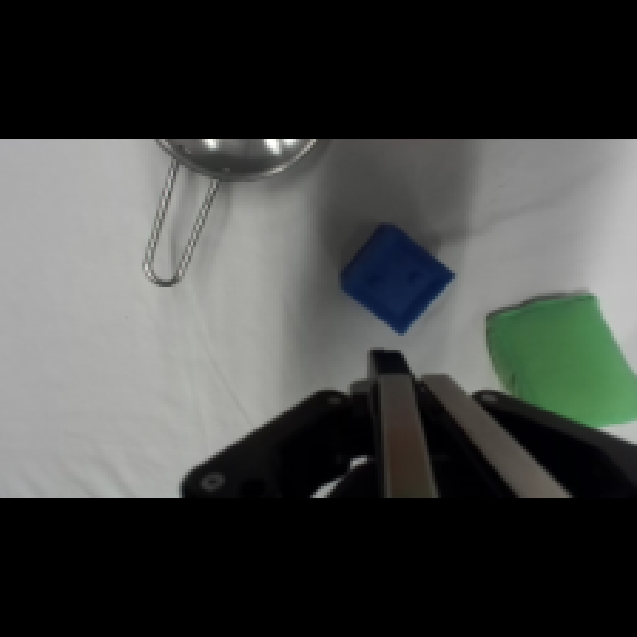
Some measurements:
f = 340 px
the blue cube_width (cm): 5.8
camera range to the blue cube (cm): 23.2
